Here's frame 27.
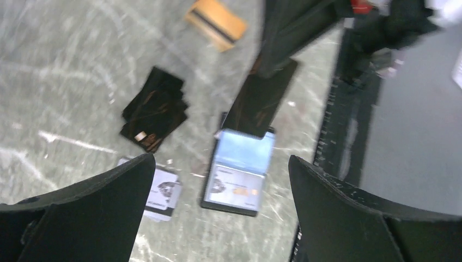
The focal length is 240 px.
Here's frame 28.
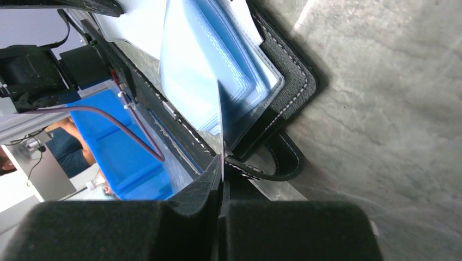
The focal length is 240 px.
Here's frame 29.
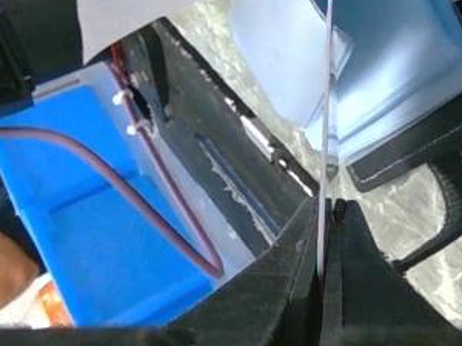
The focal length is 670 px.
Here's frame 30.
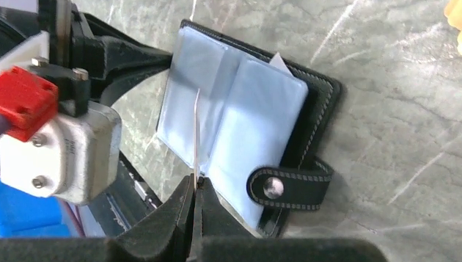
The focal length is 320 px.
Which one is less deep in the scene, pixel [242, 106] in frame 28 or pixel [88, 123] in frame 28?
Pixel [242, 106] in frame 28.
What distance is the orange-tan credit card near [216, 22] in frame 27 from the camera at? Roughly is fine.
Around 15 in.
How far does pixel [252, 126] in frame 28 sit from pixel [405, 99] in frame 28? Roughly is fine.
Around 3 in.
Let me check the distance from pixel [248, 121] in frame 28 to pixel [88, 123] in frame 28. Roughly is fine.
Around 22 in.
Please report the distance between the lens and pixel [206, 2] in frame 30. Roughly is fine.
Around 10 in.
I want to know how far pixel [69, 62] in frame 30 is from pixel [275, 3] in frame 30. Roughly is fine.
Around 5 in.
